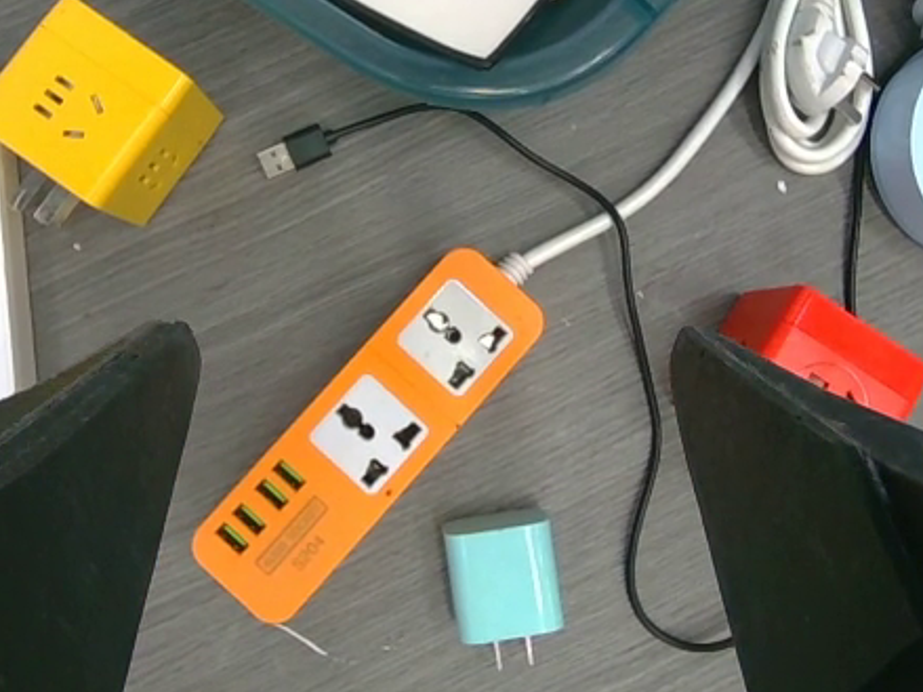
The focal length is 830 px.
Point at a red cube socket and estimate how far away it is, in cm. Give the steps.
Pixel: (823, 350)
Edge pixels: (740, 296), (919, 395)
Span in the image = sqrt((919 - 740)^2 + (395 - 296)^2) = 205 px
True span ≈ 7.5 cm
Distance = focal length * true span / span in the image = 830 * 7.5 / 205 = 30.4 cm
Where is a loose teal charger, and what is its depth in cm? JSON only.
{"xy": [503, 577], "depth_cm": 31.3}
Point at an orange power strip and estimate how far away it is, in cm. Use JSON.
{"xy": [377, 430], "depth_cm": 31.5}
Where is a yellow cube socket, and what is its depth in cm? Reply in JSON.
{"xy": [97, 108], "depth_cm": 29.5}
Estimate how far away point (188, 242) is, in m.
0.349
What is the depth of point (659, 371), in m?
0.352
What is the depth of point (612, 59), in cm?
28.3
